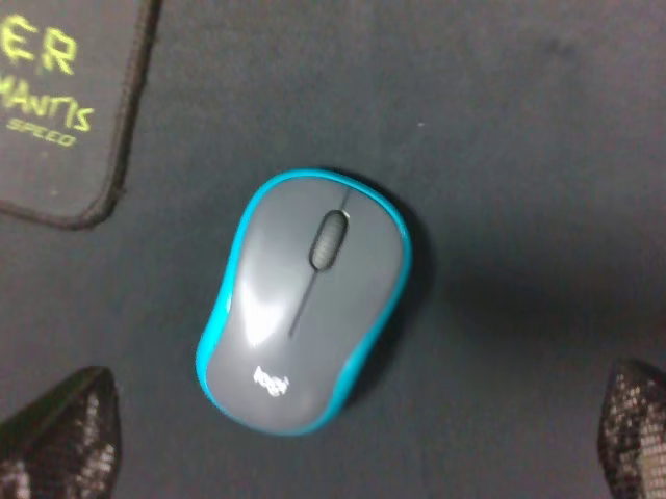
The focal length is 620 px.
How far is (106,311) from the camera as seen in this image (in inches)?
9.69

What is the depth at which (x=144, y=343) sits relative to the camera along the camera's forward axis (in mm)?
248

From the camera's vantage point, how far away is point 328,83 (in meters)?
0.22

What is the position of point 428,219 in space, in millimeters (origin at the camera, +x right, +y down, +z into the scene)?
(35, -12, 227)

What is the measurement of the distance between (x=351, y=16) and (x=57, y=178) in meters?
0.12

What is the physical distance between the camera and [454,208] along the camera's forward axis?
0.23 meters

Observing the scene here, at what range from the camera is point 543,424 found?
245 mm

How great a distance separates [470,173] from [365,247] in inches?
1.91

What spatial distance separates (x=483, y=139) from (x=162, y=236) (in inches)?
4.81

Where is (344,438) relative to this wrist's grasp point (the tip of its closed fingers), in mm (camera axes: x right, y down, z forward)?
(1, 43, 133)

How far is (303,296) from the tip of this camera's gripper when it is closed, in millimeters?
86

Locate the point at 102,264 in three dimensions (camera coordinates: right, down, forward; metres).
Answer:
(-0.087, 0.004, 0.241)

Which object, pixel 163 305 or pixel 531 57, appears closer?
pixel 531 57

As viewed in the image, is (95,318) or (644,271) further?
(95,318)

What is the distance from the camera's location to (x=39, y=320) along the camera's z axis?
0.25 metres

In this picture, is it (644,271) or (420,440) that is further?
(420,440)

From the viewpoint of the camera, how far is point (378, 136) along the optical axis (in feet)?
0.73

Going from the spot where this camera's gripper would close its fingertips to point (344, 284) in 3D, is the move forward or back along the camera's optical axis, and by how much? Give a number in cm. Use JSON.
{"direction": "forward", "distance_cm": 8.5}

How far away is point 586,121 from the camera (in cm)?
21.4

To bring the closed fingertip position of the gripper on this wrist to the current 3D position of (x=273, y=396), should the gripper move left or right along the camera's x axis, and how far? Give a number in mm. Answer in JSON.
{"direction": "left", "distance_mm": 24}

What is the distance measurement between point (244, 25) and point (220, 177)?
0.05 metres

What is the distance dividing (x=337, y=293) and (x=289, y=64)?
0.08m

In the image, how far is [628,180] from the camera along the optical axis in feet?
0.71

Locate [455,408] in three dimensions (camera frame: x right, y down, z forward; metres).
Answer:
(0.049, 0.060, 0.246)
